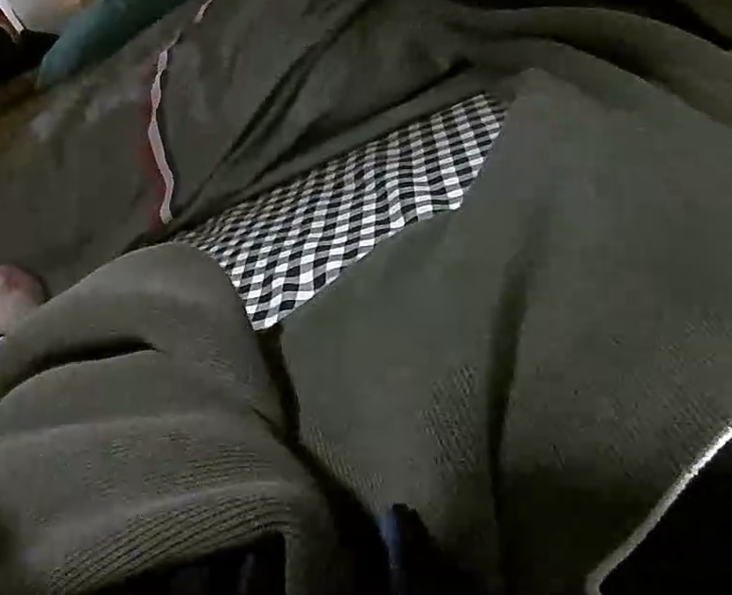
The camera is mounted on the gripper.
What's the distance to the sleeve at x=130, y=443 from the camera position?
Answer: Approx. 12.4 centimeters.
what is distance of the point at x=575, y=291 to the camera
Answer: Approx. 13.9 centimeters.
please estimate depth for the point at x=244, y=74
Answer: Approx. 41.8 centimeters.
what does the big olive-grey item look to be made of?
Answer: It looks like a soft fabric with a ribbed texture in places.
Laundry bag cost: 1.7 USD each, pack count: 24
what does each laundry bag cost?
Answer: Each laundry bag costs 1.7 USD.
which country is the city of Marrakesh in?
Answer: Marrakesh is in Morocco.
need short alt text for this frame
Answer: Dim close-up of rumpled dark olive-grey fabric with a patch of black and white check showing.
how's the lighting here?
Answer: dim, with dark shadows
